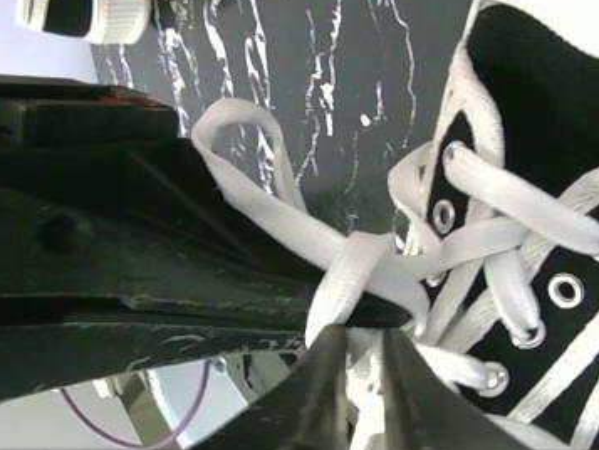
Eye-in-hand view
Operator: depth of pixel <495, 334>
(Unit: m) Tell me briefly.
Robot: 0.161 m.
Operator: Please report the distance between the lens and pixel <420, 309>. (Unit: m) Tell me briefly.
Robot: Around 0.160 m.
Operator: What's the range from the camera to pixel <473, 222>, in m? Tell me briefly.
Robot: Somewhere near 0.161 m.
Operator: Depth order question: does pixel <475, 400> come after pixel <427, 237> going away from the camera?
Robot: no
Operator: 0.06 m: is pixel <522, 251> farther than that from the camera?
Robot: yes
